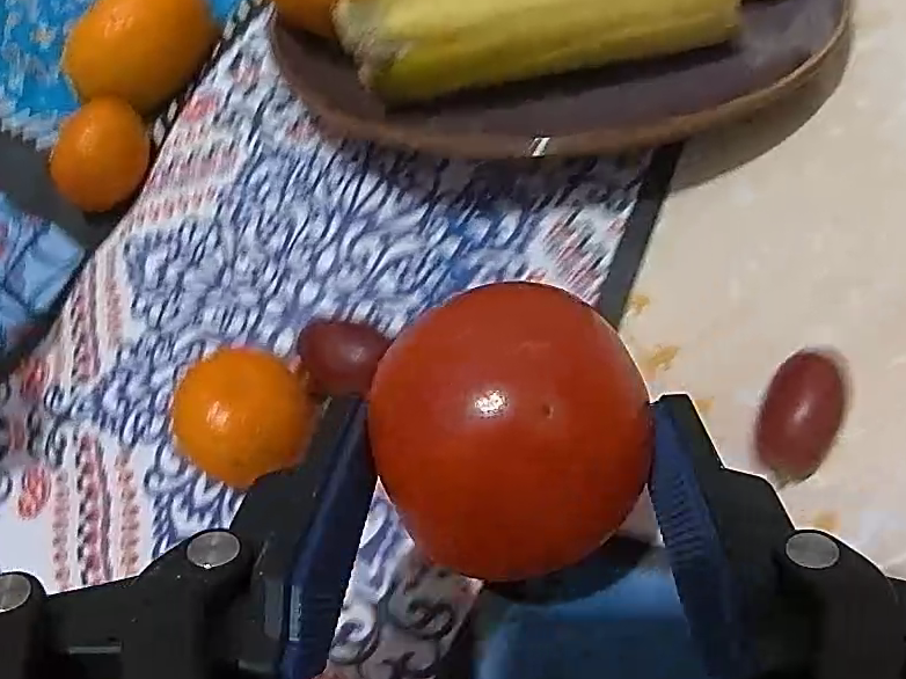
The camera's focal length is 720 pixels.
[request] If the picture were gradually cropped from its right side, which of the small orange at (239, 406) or the glossy red tomato at (510, 406) would survive longer?
[reply] The small orange.
[request] Reading the picture like a line of English text, which of the glossy red tomato at (510, 406) or the small orange at (239, 406) would you reach first?
[reply] The small orange.
